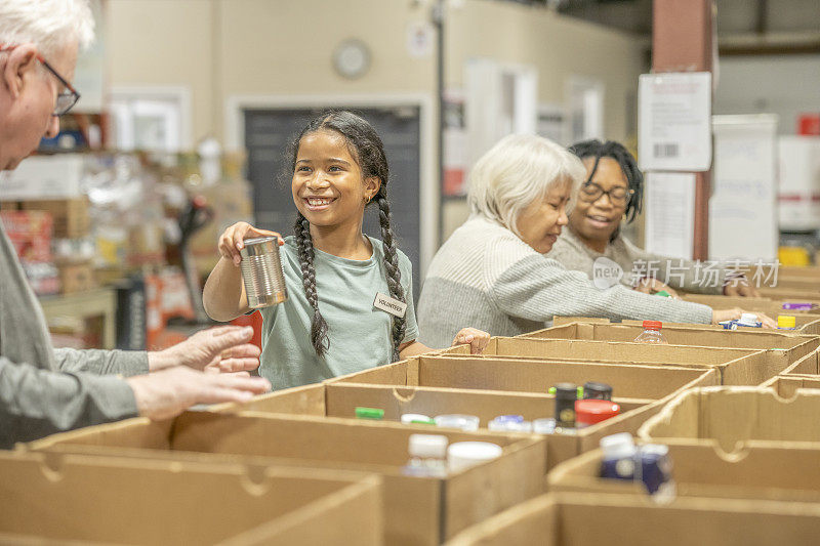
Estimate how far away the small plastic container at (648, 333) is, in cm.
264.3
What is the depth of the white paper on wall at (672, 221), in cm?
398.6
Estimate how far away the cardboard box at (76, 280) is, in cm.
566.4
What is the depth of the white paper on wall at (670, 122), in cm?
383.8
